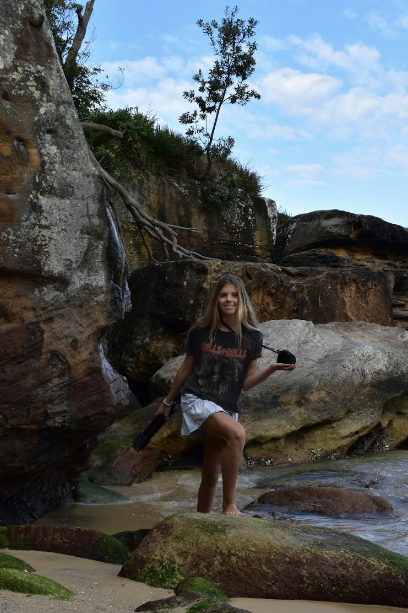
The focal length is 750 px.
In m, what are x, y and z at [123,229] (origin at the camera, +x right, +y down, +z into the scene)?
(-1.39, -1.32, 12.91)

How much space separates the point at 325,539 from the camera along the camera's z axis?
3941 mm

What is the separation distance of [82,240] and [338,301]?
294 inches

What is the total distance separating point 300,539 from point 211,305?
68.4 inches

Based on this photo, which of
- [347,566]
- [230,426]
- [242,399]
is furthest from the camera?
[242,399]

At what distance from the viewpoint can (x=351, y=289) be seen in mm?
12297

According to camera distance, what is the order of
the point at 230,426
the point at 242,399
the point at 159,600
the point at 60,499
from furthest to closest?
the point at 242,399
the point at 60,499
the point at 230,426
the point at 159,600

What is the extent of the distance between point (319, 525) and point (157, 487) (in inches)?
88.1

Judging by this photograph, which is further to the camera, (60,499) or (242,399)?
(242,399)

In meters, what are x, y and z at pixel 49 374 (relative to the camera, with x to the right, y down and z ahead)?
(-1.01, 0.44, 4.93)

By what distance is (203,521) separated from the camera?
3850 mm

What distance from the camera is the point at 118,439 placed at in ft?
26.4

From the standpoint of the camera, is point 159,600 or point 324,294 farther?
point 324,294

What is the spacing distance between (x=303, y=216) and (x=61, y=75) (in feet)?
33.3

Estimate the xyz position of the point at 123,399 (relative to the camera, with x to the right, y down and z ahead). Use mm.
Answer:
(-581, 667, 5411)

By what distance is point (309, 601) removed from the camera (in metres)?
3.59

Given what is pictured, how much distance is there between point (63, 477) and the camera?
229 inches

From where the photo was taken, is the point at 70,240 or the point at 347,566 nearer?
the point at 347,566

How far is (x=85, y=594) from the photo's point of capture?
3.20 m

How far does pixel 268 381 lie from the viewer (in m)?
9.00

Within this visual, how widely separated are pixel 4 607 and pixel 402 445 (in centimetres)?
845

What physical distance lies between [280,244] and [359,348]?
6.14 m

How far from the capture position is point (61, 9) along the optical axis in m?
13.9
